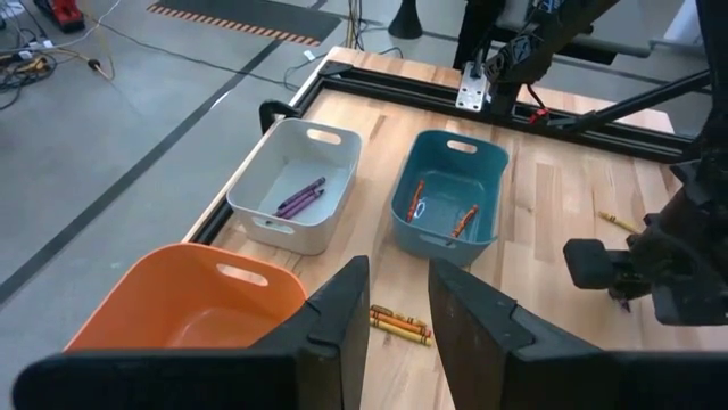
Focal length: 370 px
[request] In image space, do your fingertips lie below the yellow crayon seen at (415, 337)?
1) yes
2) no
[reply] 2)
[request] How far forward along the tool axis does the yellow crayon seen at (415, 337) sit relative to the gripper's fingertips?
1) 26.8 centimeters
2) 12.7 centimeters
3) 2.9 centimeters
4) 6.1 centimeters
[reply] 1)
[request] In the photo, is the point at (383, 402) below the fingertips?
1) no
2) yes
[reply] 2)
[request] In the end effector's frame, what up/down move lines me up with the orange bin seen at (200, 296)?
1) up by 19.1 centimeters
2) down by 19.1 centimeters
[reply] 2)
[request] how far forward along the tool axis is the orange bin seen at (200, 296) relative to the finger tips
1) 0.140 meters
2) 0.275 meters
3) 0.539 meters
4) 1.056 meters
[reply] 2)
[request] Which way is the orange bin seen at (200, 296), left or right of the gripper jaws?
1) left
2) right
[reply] 1)
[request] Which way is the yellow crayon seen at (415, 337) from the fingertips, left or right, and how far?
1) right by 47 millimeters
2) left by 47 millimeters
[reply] 1)
